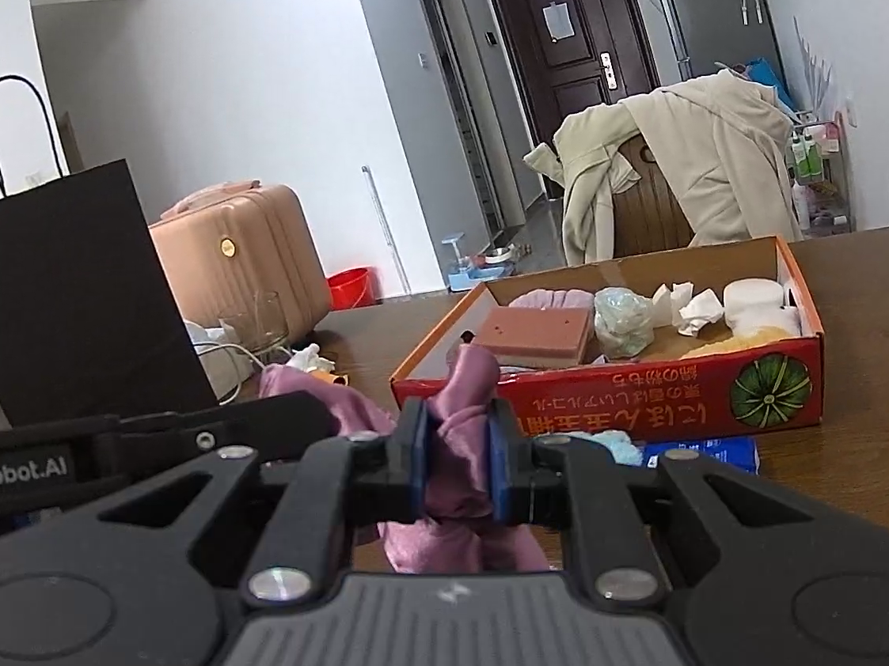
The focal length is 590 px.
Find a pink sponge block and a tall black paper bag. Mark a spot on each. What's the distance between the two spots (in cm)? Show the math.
Pink sponge block: at (548, 339), depth ~ 51.2 cm
Tall black paper bag: at (39, 300), depth ~ 40.6 cm
Offset across the image ~ 43.5 cm
Depth offset = 51.2 - 40.6 = 10.6 cm
Distance = sqrt(offset across the image**2 + depth offset**2) = sqrt(43.5**2 + 10.6**2) = 44.8 cm
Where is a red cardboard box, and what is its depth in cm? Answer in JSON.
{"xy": [654, 396], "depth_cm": 37.4}
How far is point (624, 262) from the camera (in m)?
0.580
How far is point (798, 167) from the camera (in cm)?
167.5
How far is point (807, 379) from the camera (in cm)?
33.0
